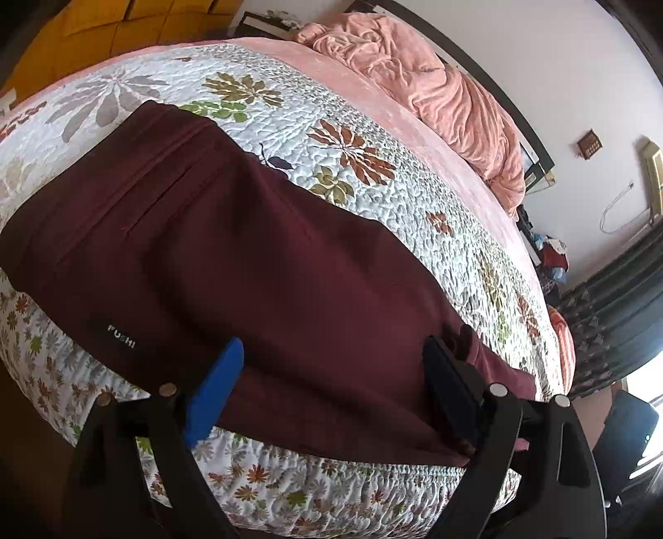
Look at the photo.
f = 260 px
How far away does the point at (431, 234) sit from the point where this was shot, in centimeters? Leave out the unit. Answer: 38.9
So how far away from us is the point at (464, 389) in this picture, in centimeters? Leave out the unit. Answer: 7.2
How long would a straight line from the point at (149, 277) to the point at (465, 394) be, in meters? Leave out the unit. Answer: 0.163
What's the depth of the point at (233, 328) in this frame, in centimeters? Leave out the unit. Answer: 13.6
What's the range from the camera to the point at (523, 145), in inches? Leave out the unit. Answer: 54.2
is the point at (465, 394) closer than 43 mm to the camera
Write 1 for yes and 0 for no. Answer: 0
